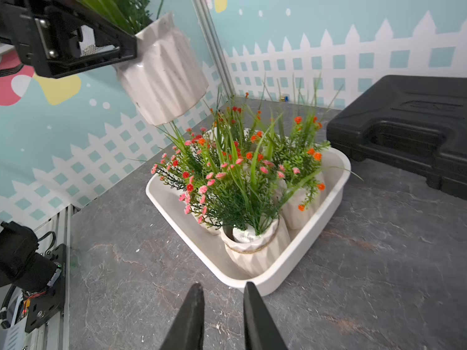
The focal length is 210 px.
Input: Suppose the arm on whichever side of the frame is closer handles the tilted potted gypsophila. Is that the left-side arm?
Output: yes
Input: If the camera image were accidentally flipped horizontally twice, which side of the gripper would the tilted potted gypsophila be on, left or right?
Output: left
